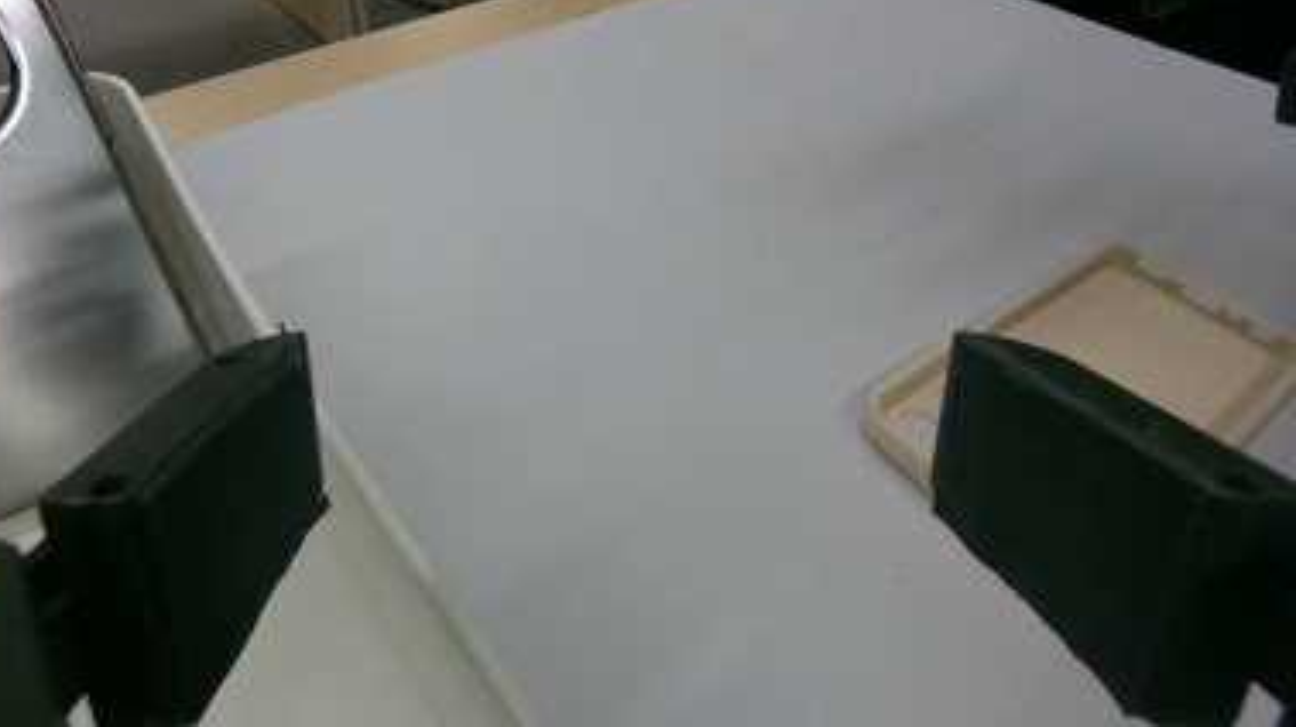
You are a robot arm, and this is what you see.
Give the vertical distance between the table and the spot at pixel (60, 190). roughly 7 cm
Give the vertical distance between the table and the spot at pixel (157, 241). roughly 5 cm
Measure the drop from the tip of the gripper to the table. roughly 12 cm
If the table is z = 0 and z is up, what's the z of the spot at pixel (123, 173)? roughly 7 cm
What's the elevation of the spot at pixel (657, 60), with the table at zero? roughly 0 cm
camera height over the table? roughly 21 cm
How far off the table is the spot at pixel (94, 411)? roughly 2 cm
